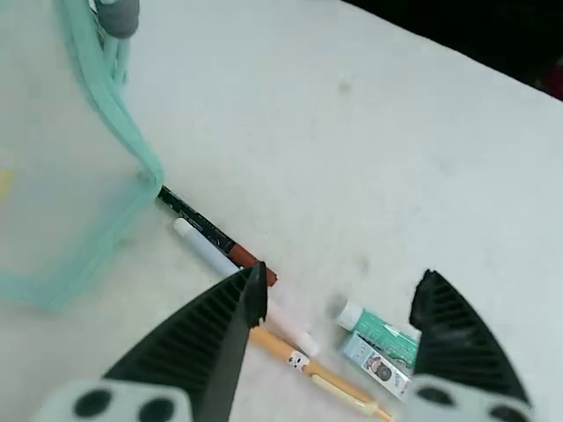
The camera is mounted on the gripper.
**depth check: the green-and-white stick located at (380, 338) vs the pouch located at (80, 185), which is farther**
The pouch, I'd say.

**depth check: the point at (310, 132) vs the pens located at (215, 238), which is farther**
The point at (310, 132), I'd say.

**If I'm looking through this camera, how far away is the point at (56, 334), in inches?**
I'd say 10.6 inches.

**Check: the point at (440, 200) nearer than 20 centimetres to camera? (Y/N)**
N

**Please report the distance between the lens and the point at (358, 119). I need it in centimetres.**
37.2 centimetres from the camera.

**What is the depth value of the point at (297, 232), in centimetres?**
That's 31.8 centimetres.

